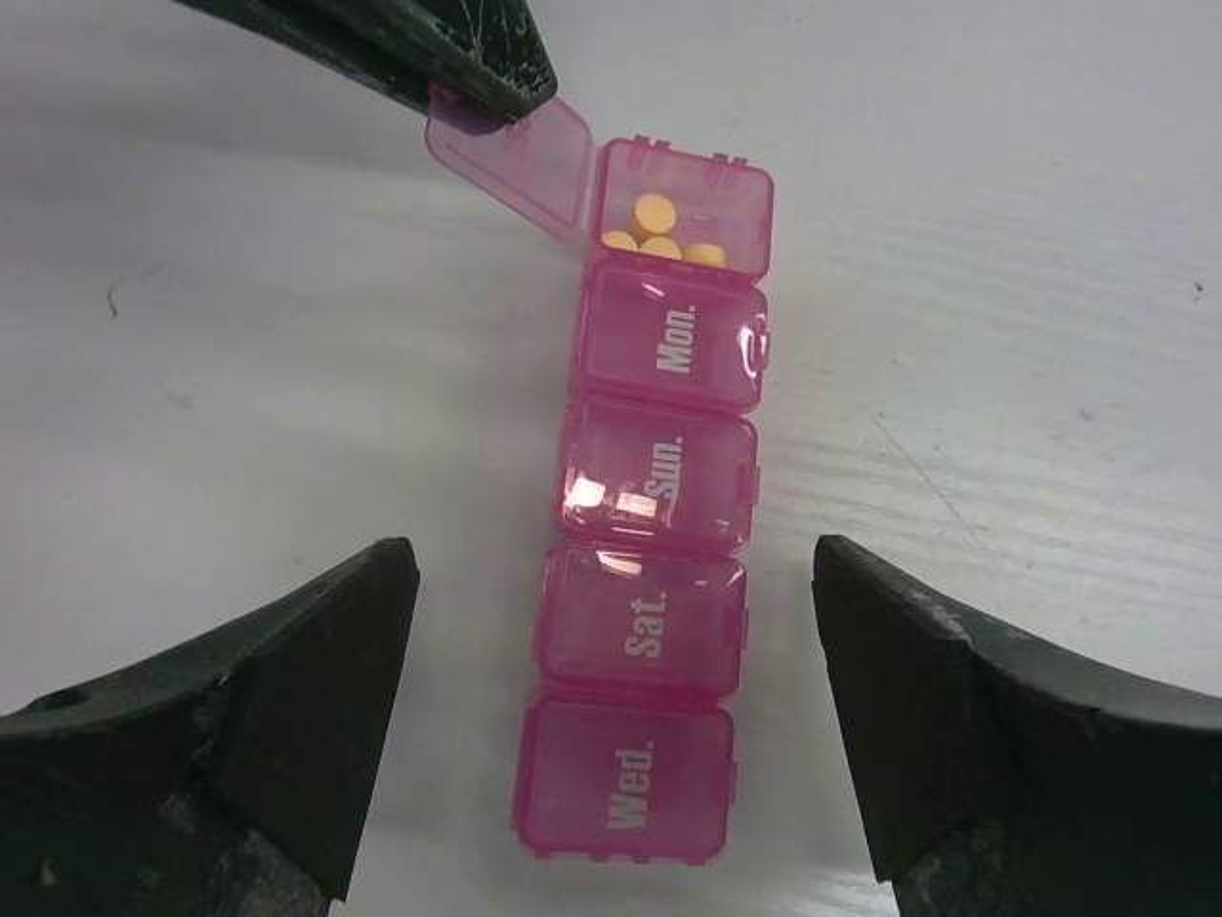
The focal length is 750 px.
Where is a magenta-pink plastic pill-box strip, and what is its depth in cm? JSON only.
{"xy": [625, 759], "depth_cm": 13.4}
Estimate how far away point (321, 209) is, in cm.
19.4
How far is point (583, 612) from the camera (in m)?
0.140
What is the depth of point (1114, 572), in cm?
15.3
